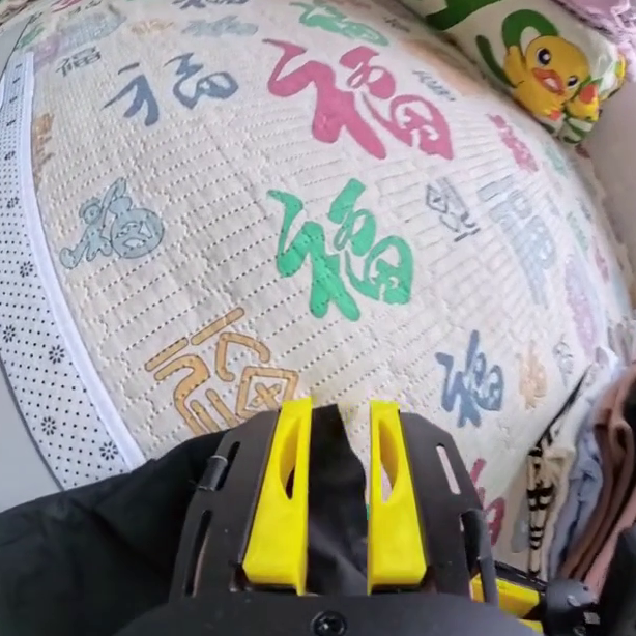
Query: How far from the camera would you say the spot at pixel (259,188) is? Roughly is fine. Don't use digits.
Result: Twenty centimetres
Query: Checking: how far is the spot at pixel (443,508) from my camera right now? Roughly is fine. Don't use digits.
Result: Six centimetres
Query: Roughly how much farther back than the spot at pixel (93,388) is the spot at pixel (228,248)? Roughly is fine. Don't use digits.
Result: Five centimetres
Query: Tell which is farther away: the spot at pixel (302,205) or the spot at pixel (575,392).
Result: The spot at pixel (575,392)
